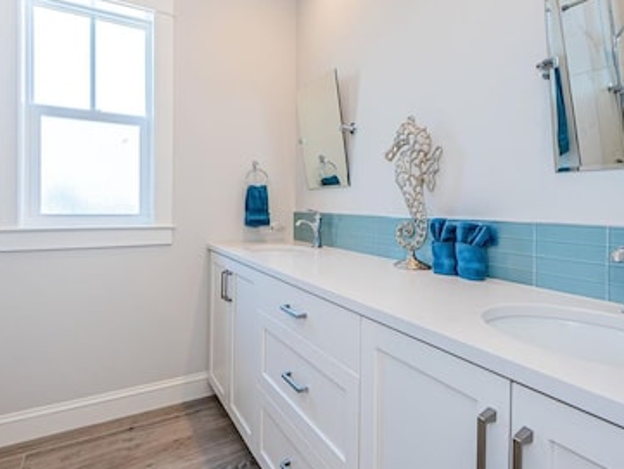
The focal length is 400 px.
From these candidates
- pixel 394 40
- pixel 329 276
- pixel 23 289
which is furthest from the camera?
pixel 23 289

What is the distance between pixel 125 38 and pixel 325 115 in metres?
1.17

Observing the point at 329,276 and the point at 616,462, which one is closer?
the point at 616,462

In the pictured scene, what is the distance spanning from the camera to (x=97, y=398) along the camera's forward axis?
2.22 metres

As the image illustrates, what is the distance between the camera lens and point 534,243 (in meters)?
1.16

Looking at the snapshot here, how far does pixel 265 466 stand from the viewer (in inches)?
63.0

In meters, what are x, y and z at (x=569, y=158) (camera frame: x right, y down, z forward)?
(0.75, -0.22, 1.06)

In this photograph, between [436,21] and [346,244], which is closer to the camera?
[436,21]

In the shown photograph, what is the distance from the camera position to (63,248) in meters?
2.11

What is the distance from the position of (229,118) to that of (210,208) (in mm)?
561

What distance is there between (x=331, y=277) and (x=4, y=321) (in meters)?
1.66

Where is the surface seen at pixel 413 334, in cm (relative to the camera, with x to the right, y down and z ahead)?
(22, 21, 84)

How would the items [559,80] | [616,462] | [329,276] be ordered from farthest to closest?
[329,276] → [559,80] → [616,462]

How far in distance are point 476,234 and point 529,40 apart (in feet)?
2.08

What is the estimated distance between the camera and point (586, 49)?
39.2 inches

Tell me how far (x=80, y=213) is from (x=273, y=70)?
1402 mm

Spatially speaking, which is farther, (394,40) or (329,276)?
(394,40)

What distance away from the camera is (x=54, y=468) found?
1.88 meters

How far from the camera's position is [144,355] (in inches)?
91.1

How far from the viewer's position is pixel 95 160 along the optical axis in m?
2.23

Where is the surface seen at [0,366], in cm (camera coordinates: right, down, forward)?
(-142, 60, 204)

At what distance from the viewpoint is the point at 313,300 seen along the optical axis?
4.00 feet

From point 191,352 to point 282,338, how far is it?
3.92 feet
